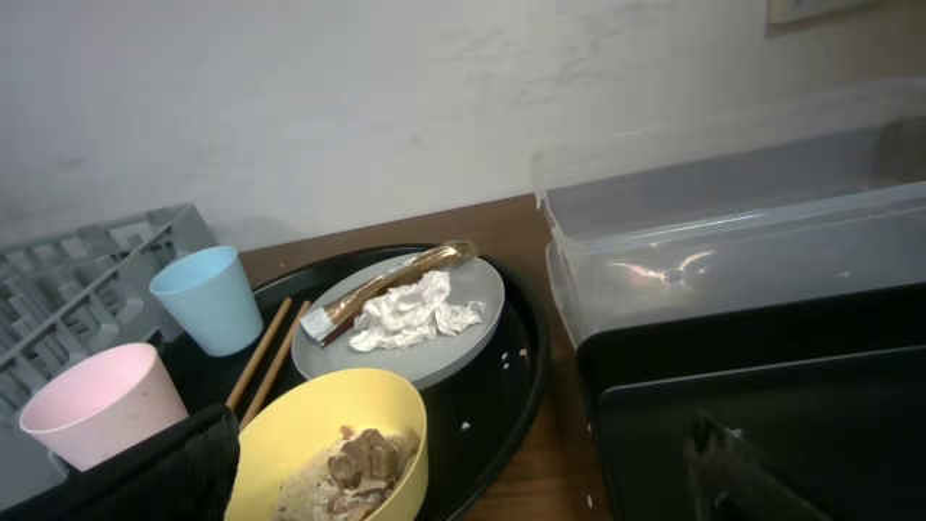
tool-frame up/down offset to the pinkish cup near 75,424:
down by 5 inches
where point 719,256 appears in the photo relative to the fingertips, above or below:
above
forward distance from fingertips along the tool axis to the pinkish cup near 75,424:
5 inches
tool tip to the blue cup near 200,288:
15 inches
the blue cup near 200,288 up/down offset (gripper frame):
down by 5 inches
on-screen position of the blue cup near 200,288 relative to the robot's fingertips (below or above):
above
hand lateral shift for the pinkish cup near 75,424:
left by 9 inches
